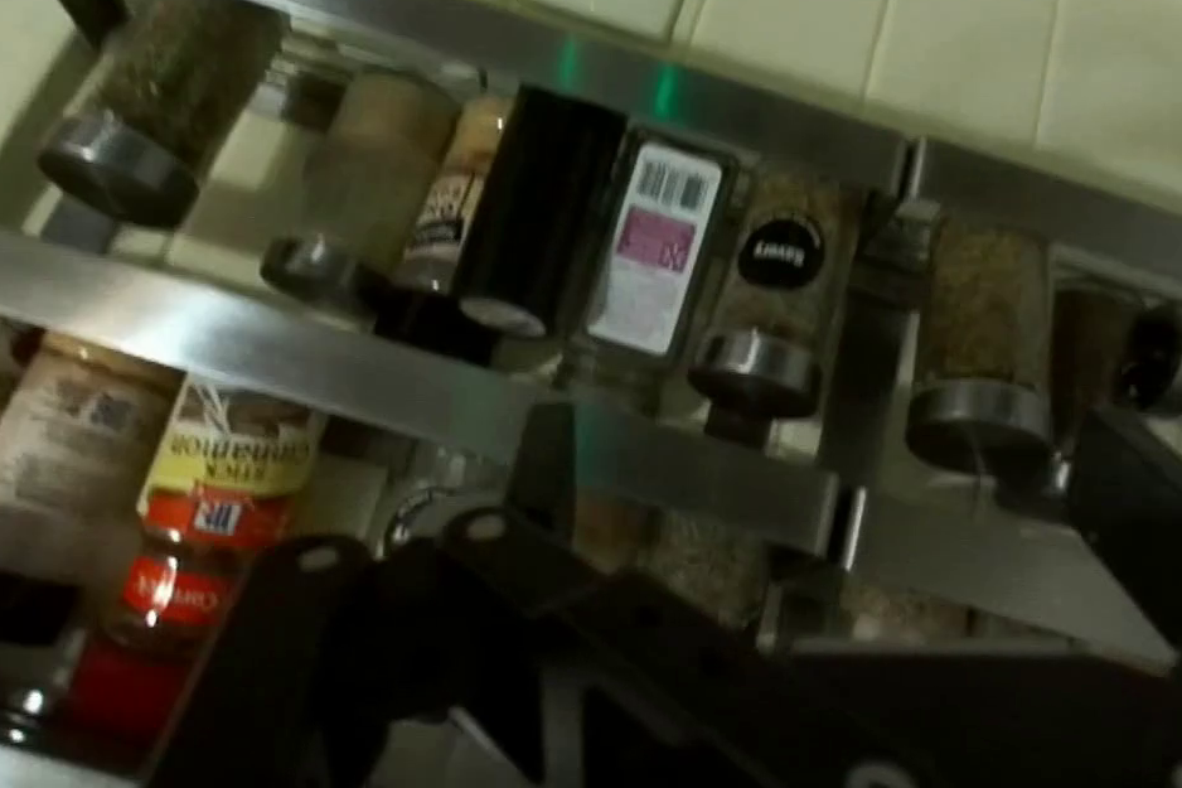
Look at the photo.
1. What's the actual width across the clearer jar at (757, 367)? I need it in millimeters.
Around 40 millimeters across.
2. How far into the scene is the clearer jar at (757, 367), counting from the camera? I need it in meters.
Roughly 0.293 meters.
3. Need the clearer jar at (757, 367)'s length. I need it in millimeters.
around 84 millimeters
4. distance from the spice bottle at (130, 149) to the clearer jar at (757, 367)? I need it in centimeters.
The distance is about 20.9 centimeters.
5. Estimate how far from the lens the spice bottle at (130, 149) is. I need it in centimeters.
Close to 29.1 centimeters.
